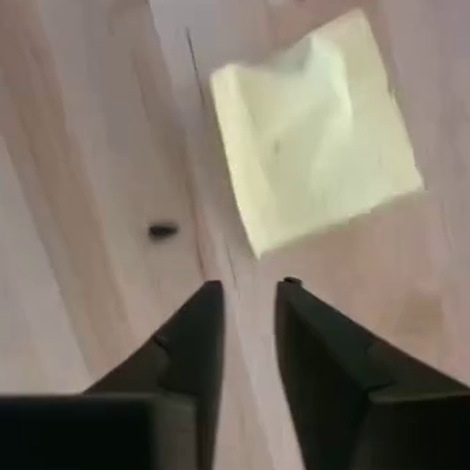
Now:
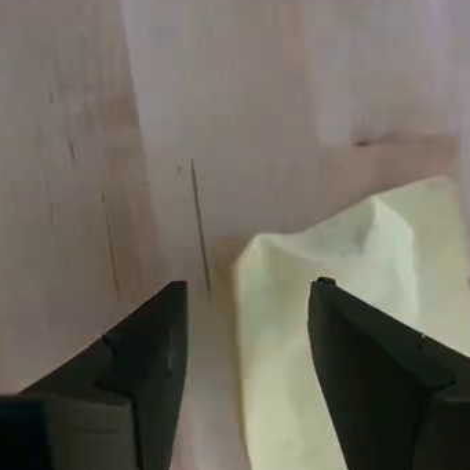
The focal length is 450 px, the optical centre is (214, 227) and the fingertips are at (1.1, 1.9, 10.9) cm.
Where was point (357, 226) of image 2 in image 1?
[299, 56]
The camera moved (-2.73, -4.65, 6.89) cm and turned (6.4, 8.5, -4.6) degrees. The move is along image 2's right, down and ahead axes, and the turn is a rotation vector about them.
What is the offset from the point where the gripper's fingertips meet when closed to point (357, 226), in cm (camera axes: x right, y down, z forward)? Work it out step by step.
In image 1: (299, 56)
Lens distortion: small
Without the rotation = (299, 56) rotated by (-6.4, -8.5, 4.6) degrees = (240, 118)
Parallax in x = 240 - 357 = -117 px
Pixels from centre = 240 - 214 = 26 px
Depth = (focal length × move right - pixels from centre × move ahead) / parallax = (450 × (-2.73) - 26 × 6.89) / (-117) = (-1228.5 - 179.14) / (-117) = -1407.64 / (-117) = 12.0 cm
Right of the camera = (x - centre x) × depth / focal length = (357 - 214) × 12.0 / 450 = 3.8 cm
Down from the camera = (y - centre y) × depth / focal length = (226 - 227) × 12.0 / 450 = 0.0 cm
Offset = (right, down, depth) - fingertips = (3.8, 0.0, 12.0) - (1.1, 1.9, 10.9) = (2.7, -1.9, 1.1) cm
Between the fingers? no
